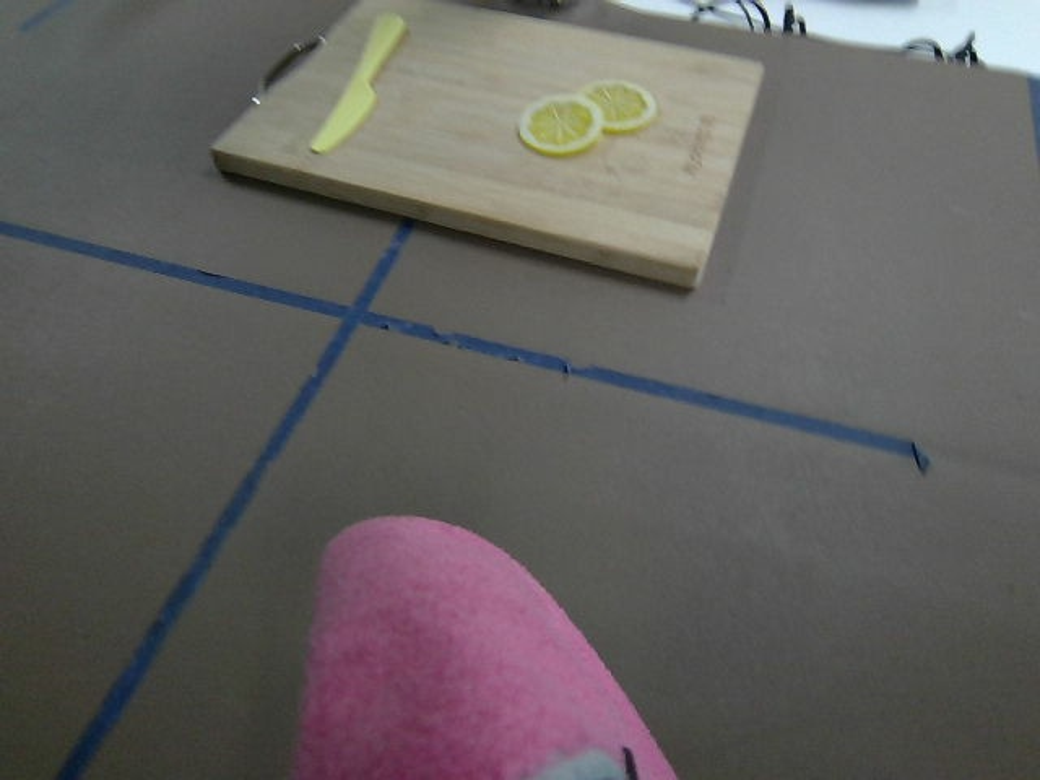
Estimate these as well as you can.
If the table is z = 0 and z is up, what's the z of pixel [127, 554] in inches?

0.0 inches

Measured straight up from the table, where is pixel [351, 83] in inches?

0.7 inches

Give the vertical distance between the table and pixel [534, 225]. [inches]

0.6 inches

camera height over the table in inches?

12.6 inches

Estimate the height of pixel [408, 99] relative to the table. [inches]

0.6 inches

